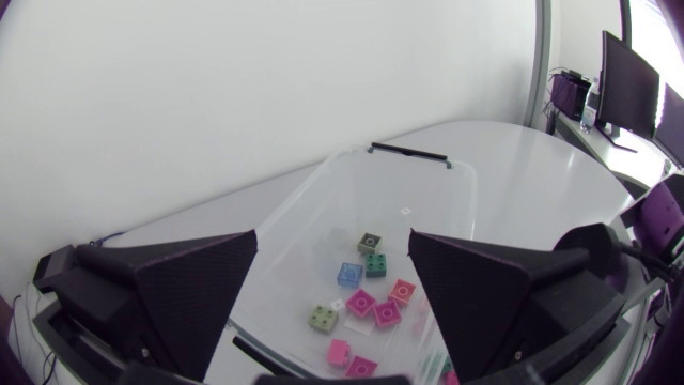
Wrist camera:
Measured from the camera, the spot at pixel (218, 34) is 39.4 cm away.
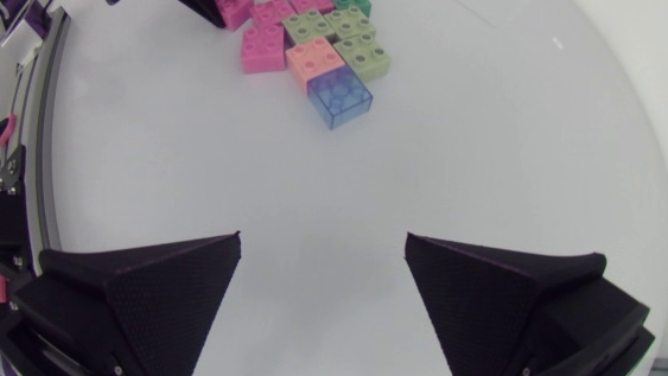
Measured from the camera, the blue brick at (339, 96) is 16.3 cm away.
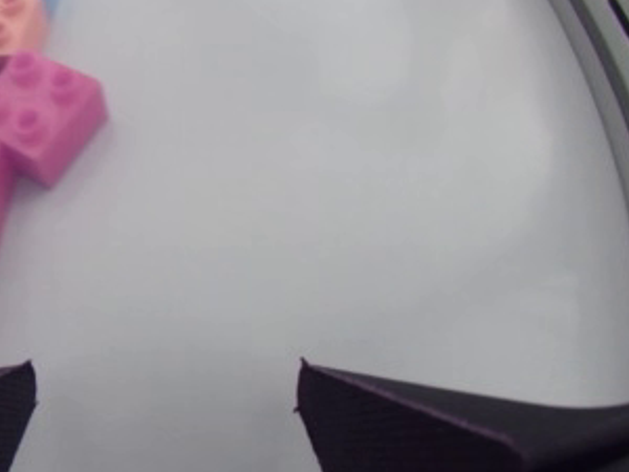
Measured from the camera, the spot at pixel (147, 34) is 15.5 cm away.
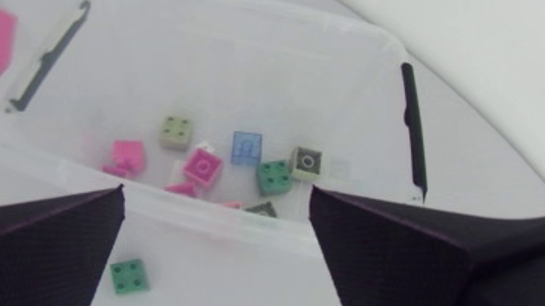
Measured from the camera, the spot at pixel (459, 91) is 51.9 cm away.
